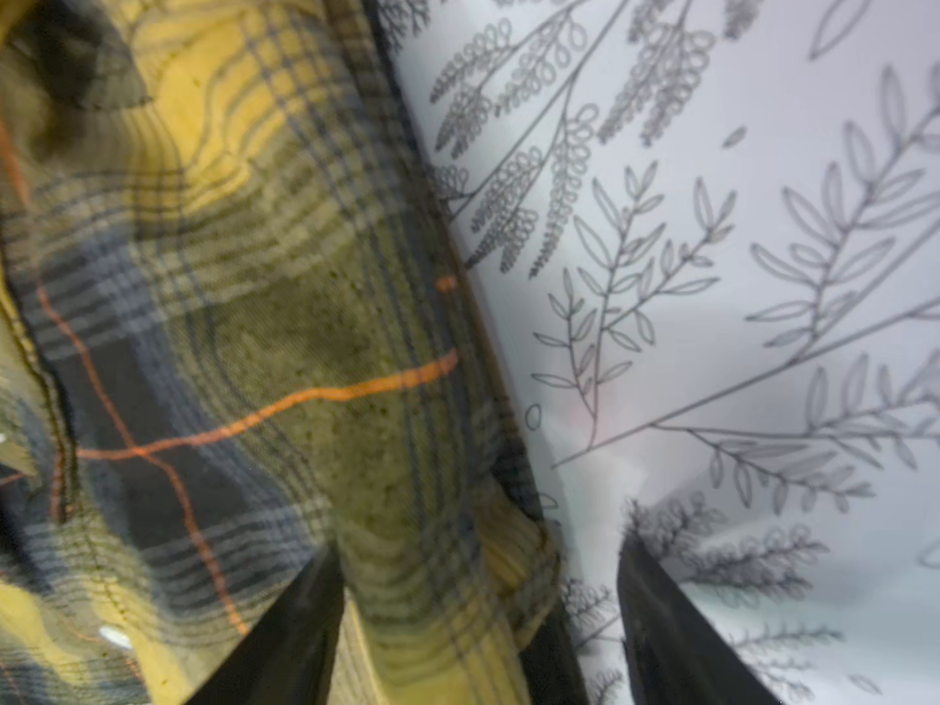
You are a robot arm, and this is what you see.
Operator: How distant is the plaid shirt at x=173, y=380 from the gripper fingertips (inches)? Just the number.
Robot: 2.8
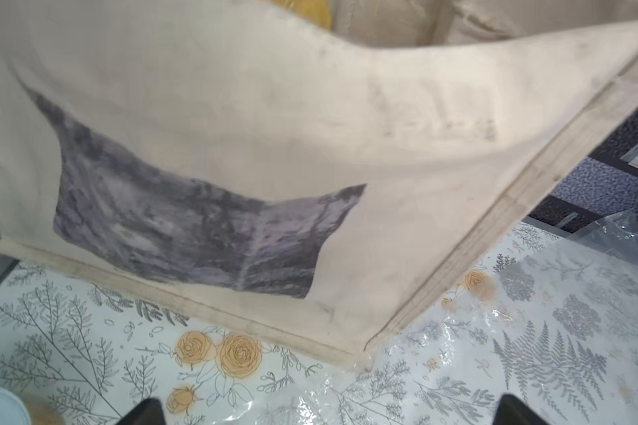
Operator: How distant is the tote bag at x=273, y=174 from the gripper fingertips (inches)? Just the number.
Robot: 2.6
